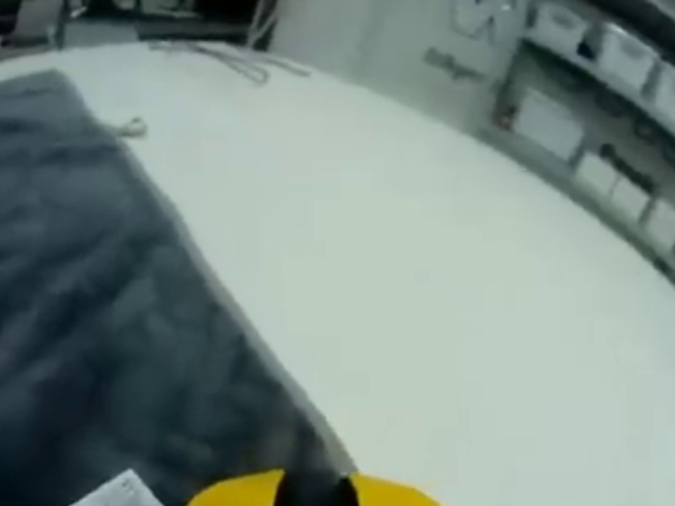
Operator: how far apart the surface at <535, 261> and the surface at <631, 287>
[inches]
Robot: 10.4
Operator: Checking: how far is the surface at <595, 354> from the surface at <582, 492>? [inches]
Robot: 5.8
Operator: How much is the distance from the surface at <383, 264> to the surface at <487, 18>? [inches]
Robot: 100.8
